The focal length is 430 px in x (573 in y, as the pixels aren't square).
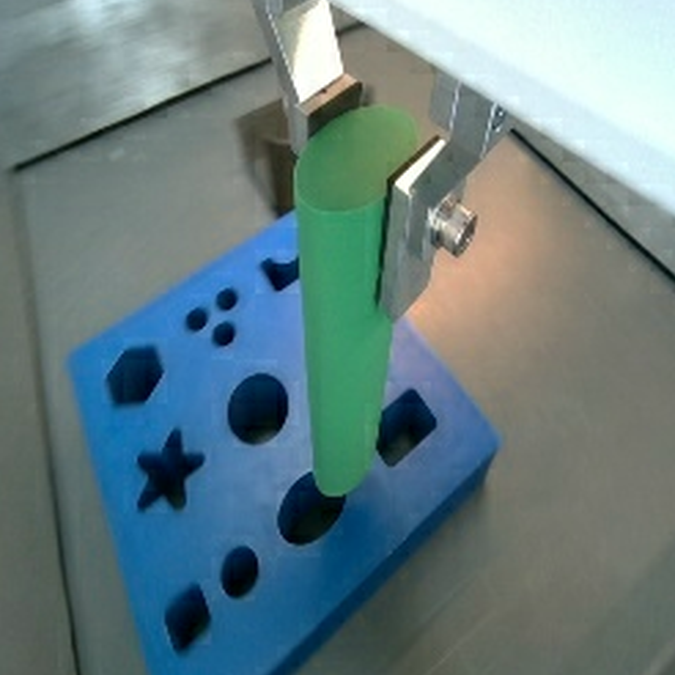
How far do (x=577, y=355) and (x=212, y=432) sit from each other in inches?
12.00

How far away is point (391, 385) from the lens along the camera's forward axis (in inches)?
11.97

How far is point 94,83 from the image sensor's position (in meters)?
0.536

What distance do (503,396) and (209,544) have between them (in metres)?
0.242

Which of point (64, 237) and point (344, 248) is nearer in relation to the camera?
point (344, 248)

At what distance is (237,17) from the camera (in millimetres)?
581

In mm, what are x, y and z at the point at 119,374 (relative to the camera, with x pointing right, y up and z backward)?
(-168, -21, -328)

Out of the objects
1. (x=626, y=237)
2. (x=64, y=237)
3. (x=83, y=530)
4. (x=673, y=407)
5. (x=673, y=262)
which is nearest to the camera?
(x=83, y=530)

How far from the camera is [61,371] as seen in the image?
381 mm

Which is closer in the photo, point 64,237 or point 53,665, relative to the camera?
point 53,665

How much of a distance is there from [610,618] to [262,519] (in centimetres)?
23.0

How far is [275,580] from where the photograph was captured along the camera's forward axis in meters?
0.248

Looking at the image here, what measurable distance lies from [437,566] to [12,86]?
0.606m

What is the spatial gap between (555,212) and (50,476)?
502 millimetres

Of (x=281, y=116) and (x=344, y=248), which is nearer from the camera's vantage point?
(x=344, y=248)

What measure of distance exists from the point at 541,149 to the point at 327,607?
444 mm

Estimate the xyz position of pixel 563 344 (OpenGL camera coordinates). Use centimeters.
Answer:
(19.8, -0.5, -37.5)

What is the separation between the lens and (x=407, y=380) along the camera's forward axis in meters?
0.307

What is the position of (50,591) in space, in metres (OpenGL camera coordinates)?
(-0.192, -0.128, -0.284)

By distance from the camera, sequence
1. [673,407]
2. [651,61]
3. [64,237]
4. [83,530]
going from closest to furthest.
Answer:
[651,61]
[83,530]
[673,407]
[64,237]

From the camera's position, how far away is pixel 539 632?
0.275 meters

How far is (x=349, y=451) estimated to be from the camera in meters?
0.211

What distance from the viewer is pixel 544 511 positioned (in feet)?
1.016
